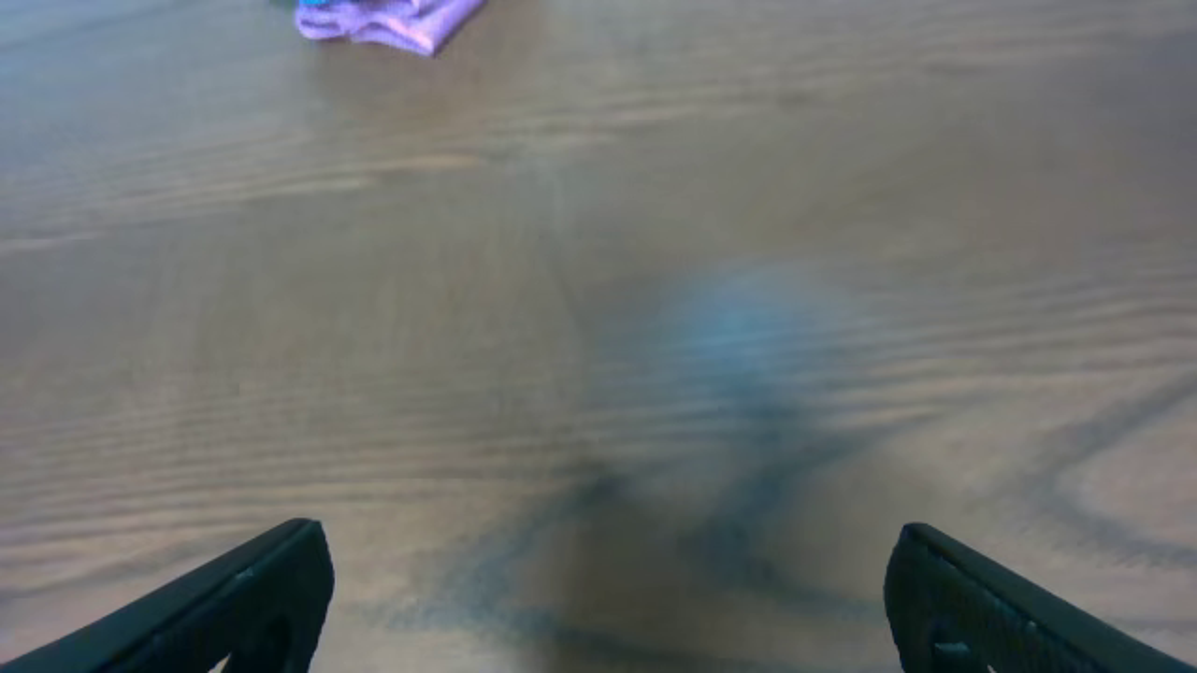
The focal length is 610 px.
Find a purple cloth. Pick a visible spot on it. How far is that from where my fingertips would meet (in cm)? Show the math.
Where the fingertips would meet: pixel (595, 552), depth ≈ 9.5 cm
Purple cloth: pixel (418, 28), depth ≈ 37.6 cm
Ahead = object depth - fingertip depth = 37.6 - 9.5 = 28.1 cm
Right of the fingertips ≈ -11.4 cm
Down from the fingertips ≈ -22.6 cm
Total distance = √(ahead² + right² + down²) = √(28.1² + (-11.4)² + (-22.6)²) = 37.8 cm
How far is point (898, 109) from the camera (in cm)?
31.3
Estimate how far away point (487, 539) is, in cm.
22.5
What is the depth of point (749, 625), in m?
0.201
